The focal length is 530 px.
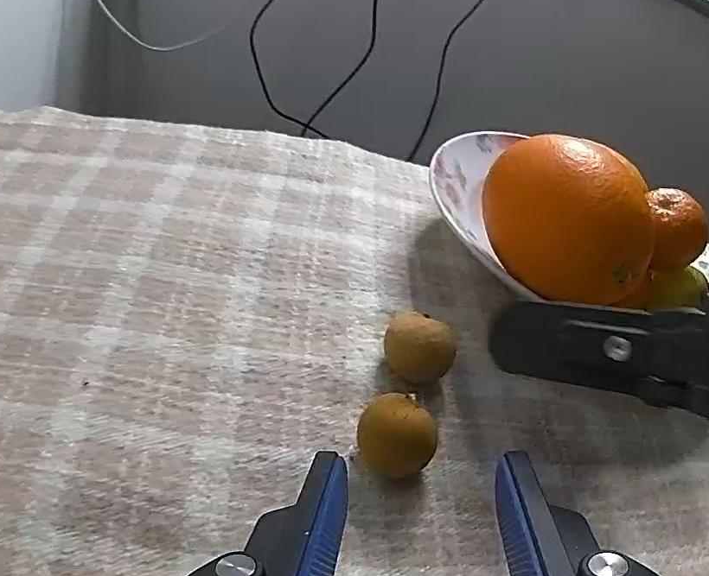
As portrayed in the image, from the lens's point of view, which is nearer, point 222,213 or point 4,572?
point 4,572

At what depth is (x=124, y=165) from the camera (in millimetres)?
254

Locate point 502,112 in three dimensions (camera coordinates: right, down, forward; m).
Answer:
(0.165, -0.204, 0.572)

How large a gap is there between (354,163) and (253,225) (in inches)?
3.39

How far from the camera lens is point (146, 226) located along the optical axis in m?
0.22

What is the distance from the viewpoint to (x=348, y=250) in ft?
0.78

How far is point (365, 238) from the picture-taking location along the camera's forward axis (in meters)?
0.25

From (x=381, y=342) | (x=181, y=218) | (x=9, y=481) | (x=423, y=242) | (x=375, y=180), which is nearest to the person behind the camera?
(x=9, y=481)

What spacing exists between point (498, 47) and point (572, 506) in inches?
19.50

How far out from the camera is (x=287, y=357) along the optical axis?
0.617ft

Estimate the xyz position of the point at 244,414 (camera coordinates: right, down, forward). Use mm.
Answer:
(-36, 40, 167)

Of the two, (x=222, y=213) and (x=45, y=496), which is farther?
(x=222, y=213)

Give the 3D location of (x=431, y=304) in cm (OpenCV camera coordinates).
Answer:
(3.2, 0.7, 22.5)

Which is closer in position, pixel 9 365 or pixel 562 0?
pixel 9 365

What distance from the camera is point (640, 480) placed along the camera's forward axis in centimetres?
17.5

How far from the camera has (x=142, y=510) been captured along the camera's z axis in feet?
0.44

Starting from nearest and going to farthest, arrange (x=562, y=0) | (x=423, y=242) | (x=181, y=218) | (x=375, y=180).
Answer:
1. (x=181, y=218)
2. (x=423, y=242)
3. (x=375, y=180)
4. (x=562, y=0)

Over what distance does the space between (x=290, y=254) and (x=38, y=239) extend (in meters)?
0.11

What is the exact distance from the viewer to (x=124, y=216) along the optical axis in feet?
0.73

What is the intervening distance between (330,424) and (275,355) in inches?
1.32

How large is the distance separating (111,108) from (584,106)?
549 millimetres

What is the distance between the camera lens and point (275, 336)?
19.5 cm
